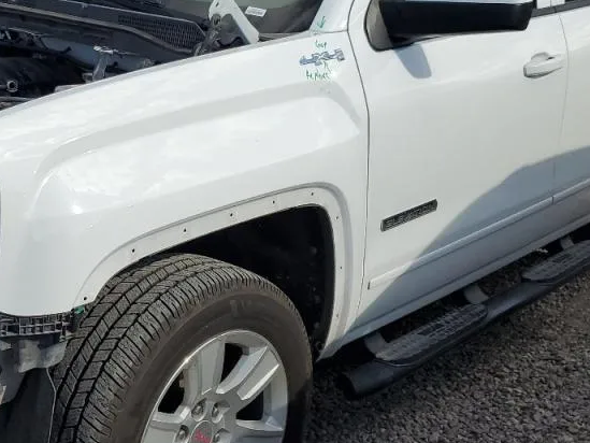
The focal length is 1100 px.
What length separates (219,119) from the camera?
2.79 m

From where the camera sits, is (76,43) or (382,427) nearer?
(76,43)

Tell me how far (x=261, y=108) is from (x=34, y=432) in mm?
1019

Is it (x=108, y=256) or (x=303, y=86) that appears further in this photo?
(x=303, y=86)

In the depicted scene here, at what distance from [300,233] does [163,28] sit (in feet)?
2.36

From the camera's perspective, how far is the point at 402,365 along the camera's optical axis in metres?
3.58

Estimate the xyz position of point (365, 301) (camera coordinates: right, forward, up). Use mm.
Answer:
(214, 3441, -245)

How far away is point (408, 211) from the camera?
344 cm

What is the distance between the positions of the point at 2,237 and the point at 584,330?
325 centimetres

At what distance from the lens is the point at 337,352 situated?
149 inches

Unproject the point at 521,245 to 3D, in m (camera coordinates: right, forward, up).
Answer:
(0.85, 4.29, -0.09)

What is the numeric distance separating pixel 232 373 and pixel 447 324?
1.17 m

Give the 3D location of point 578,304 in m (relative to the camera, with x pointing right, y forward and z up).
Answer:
(1.29, 5.24, -0.38)

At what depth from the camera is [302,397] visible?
3184 mm

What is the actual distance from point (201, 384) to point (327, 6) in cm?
115

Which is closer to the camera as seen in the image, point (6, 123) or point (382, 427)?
point (6, 123)

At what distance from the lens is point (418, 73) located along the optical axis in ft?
11.0

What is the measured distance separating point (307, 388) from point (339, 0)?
44.4 inches

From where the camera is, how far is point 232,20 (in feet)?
9.95

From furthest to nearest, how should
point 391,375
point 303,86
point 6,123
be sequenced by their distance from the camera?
point 391,375, point 303,86, point 6,123

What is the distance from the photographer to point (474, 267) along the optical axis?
13.2ft

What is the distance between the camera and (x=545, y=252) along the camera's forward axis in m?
5.58

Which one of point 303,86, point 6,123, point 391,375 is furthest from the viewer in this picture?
point 391,375
